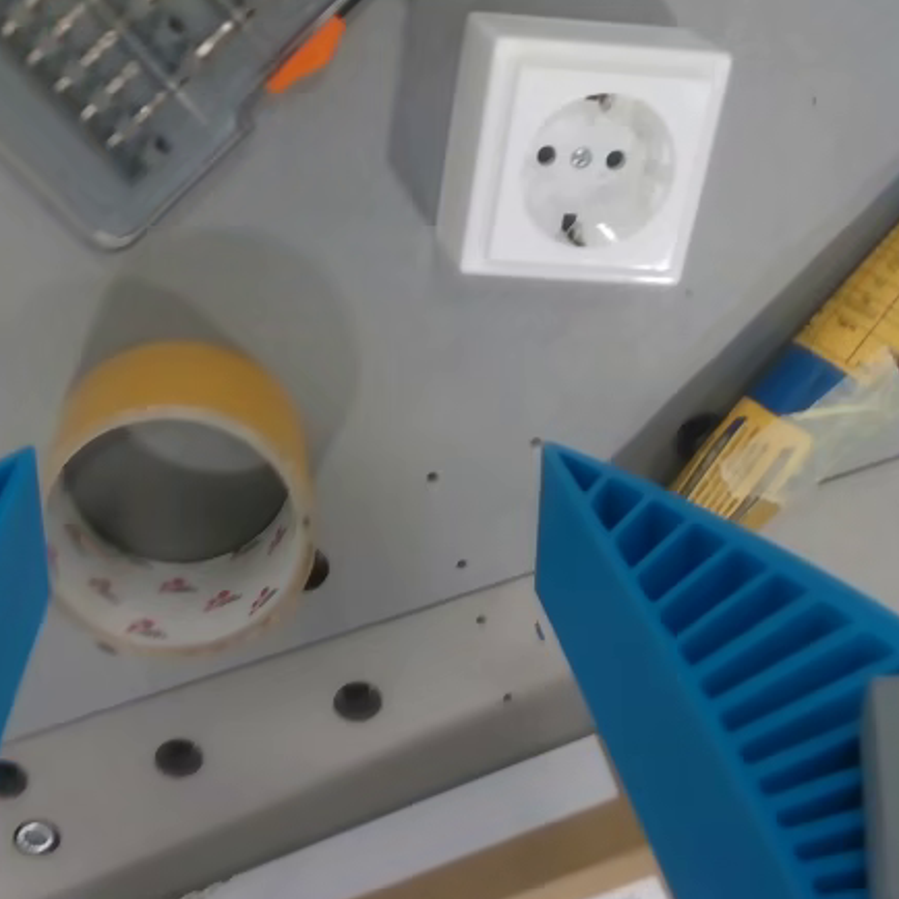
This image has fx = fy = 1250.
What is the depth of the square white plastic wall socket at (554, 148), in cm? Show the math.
True size ≈ 7.0 cm
Edges: (449, 136), (707, 166)
Apparent size = sqrt((707 - 449)^2 + (166 - 136)^2) = 260 px
Distance = focal length * true size / apparent size = 1250 * 7.0 / 260 = 33.7 cm
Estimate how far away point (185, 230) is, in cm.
38.1
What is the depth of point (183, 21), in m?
0.341
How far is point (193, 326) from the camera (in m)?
0.395
